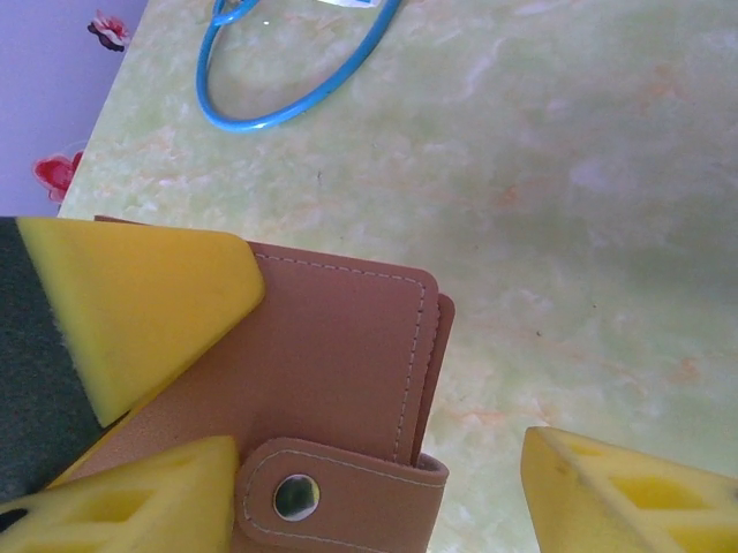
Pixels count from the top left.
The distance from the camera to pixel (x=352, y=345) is 0.094 meters.
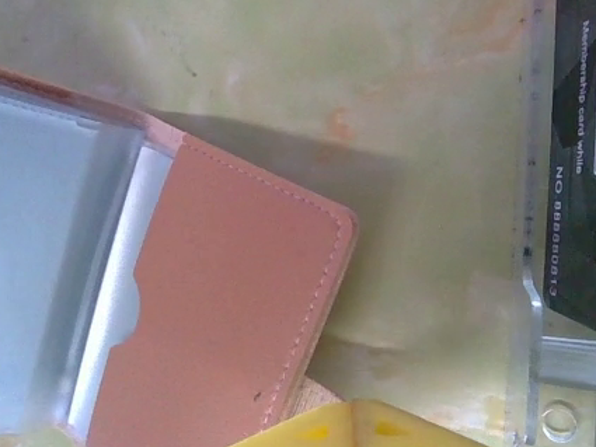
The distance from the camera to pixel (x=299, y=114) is 0.143 meters.
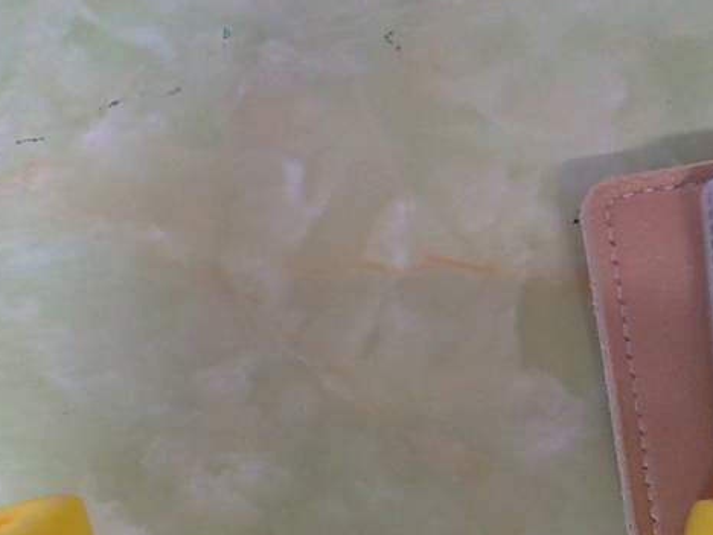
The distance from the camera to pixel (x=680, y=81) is 0.096 meters.
